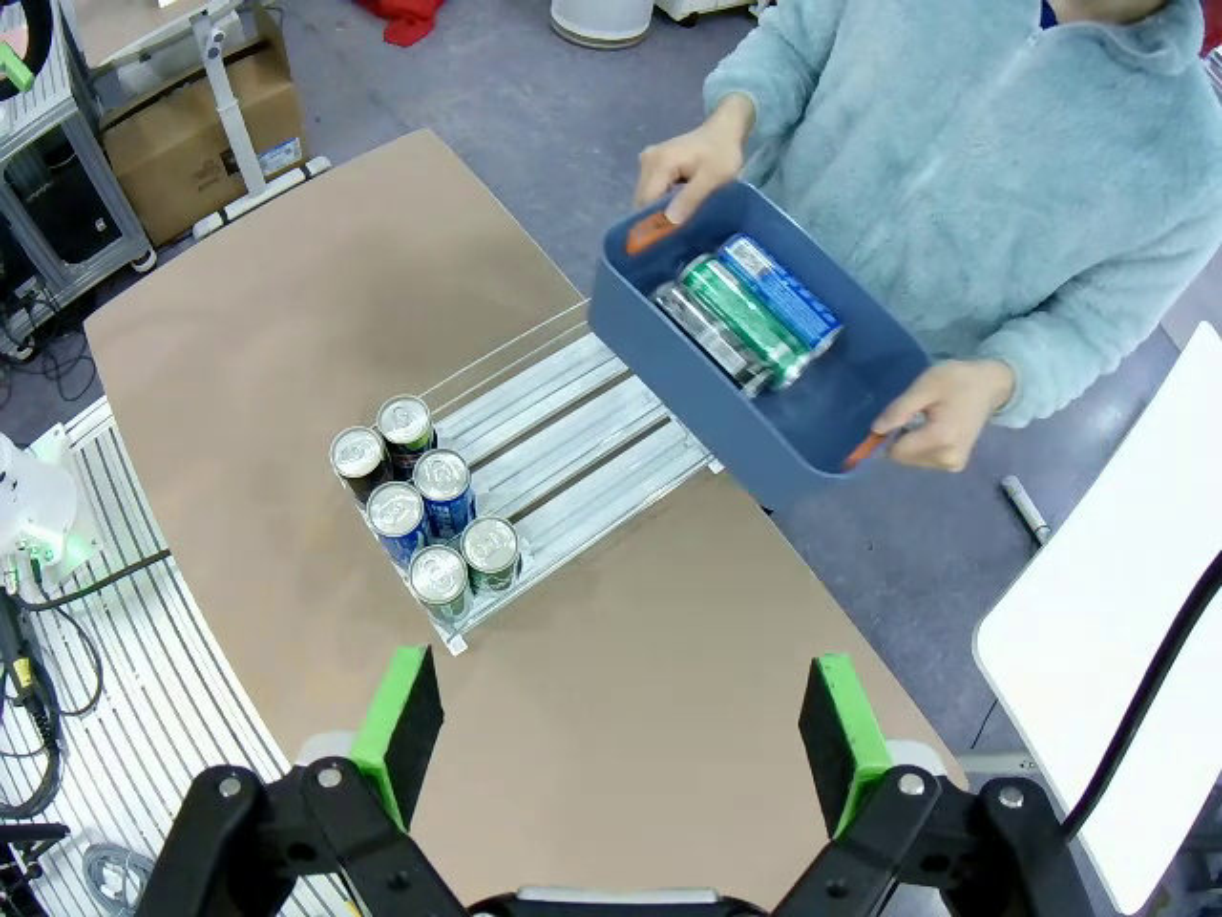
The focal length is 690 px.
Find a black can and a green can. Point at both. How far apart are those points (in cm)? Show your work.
Black can: at (358, 453), depth ≈ 61.9 cm
Green can: at (711, 281), depth ≈ 62.0 cm
Offset across the image ≈ 36.8 cm
Depth offset = 62.0 - 61.9 = 0.1 cm
Total distance = √(offset across the image² + depth offset²) = √(36.8² + 0.1²) = 36.8 cm
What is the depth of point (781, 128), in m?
0.69
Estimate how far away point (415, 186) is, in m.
0.89
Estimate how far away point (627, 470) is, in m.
0.78
